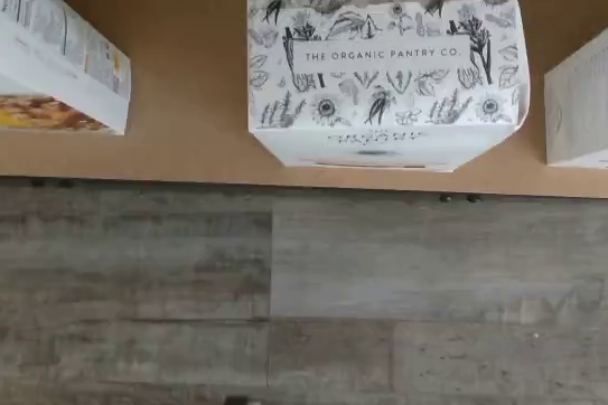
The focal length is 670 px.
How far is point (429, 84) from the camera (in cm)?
29.3
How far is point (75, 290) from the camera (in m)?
0.552
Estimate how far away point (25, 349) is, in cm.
54.8
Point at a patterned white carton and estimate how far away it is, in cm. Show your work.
Pixel: (367, 81)
Edges: (248, 81), (528, 83)
Size in pixels = √((528 - 248)² + (83 - 81)²) = 280 px
True size ≈ 12.2 cm
Depth = focal length × true size / size in pixels = 670 × 12.2 / 280 = 29.2 cm
